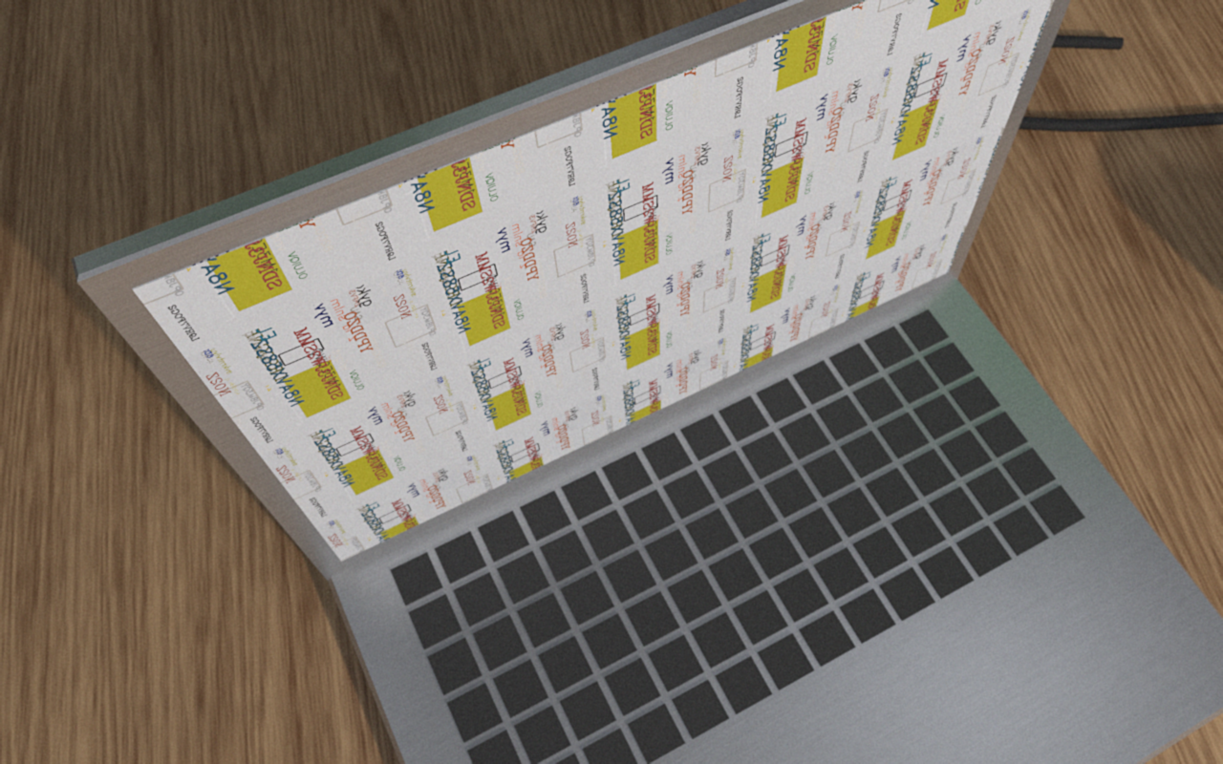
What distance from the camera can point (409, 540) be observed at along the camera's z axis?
1.262ft

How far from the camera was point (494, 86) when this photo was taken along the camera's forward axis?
0.502m

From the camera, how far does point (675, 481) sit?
396 mm

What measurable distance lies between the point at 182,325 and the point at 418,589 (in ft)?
0.549

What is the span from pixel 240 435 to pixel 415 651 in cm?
12.3

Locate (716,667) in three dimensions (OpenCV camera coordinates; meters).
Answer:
(0.040, 0.110, 0.365)

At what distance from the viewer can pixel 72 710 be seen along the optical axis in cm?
36.6

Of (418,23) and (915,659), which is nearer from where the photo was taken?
(915,659)

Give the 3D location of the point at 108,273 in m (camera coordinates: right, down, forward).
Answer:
(-0.117, -0.025, 0.221)

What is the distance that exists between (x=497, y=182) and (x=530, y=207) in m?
0.016

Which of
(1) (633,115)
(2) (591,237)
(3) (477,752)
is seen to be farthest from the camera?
(3) (477,752)

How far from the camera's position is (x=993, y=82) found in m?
0.334

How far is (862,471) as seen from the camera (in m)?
0.399

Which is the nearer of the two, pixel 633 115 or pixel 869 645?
pixel 633 115

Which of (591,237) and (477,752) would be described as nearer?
(591,237)

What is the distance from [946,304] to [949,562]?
0.122m

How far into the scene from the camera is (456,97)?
499mm

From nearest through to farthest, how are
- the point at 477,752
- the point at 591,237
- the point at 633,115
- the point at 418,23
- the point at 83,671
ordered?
1. the point at 633,115
2. the point at 591,237
3. the point at 477,752
4. the point at 83,671
5. the point at 418,23

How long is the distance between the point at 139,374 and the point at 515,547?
193mm

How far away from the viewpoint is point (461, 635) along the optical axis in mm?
369

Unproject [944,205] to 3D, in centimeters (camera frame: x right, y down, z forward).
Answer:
(13.5, -7.1, 38.4)

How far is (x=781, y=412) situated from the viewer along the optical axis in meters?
0.410

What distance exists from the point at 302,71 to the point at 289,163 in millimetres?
61
